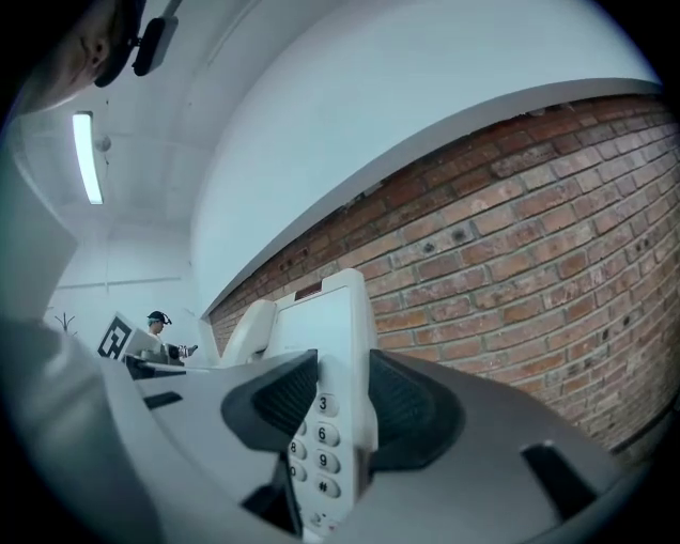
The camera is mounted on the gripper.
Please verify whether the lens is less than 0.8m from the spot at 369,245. Yes
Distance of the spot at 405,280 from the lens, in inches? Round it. 18in
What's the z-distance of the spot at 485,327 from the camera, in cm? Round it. 33cm
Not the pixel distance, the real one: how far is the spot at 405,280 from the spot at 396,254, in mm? 82mm
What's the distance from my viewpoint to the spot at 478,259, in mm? 339mm
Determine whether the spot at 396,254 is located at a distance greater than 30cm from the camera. Yes
